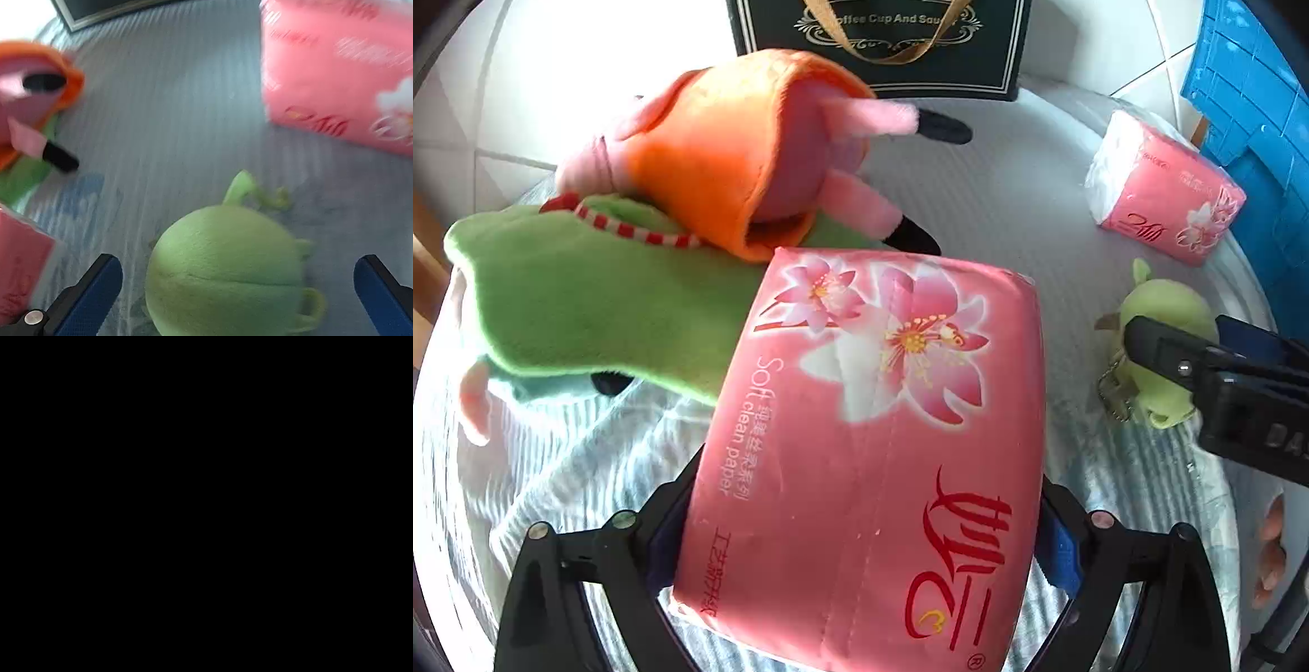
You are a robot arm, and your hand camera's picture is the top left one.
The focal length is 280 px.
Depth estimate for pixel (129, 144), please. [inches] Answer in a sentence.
The depth of pixel (129, 144) is 7.7 inches.
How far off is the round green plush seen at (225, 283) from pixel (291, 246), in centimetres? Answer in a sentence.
A straight line from pixel (291, 246) to the round green plush seen at (225, 283) would be 3.0 centimetres long.
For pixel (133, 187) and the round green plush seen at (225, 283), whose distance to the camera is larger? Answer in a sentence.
Of the two, pixel (133, 187) and the round green plush seen at (225, 283), the farther is pixel (133, 187).
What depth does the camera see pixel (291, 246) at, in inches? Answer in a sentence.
In this image, the depth of pixel (291, 246) is roughly 3.9 inches.
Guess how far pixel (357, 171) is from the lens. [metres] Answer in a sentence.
Pixel (357, 171) appears at a camera distance of 0.147 metres.
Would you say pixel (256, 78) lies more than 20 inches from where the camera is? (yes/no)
No.
